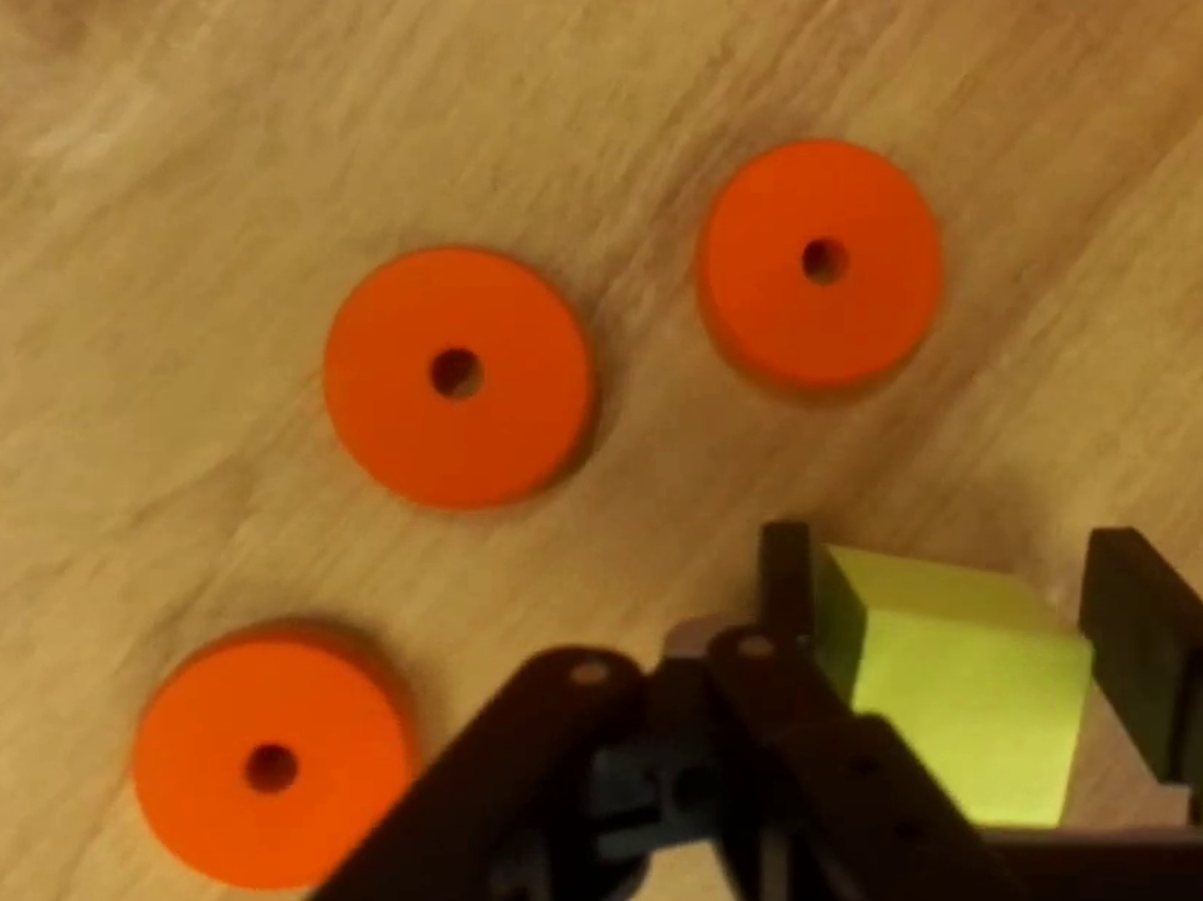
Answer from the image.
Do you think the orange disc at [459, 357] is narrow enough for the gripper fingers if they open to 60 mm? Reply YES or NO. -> YES
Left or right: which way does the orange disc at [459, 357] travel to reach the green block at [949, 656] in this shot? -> right
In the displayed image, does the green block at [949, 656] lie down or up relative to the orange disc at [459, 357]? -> down
